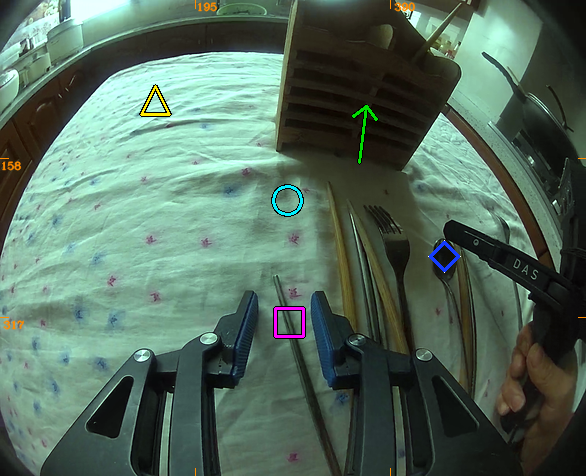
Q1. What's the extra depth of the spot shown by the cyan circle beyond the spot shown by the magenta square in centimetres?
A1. Around 4.3 cm deeper.

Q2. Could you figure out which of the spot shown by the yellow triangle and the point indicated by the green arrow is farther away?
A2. the spot shown by the yellow triangle

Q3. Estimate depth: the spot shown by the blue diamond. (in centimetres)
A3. Close to 15.1 cm.

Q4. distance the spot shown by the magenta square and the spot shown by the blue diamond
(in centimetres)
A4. Just about 13.7 cm.

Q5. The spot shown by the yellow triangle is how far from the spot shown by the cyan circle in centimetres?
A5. They're about 24.4 cm apart.

